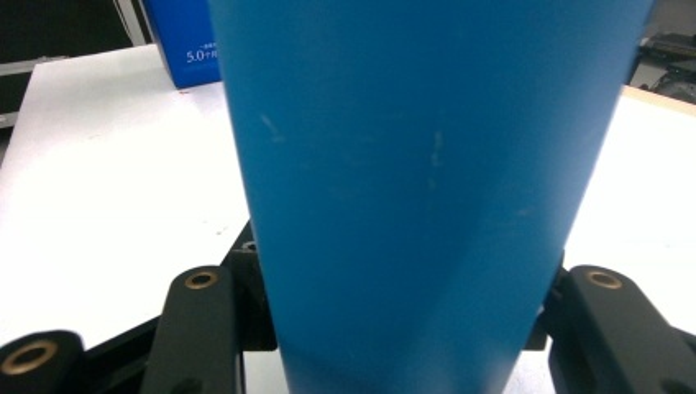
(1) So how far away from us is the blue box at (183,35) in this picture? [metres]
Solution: About 0.350 m.
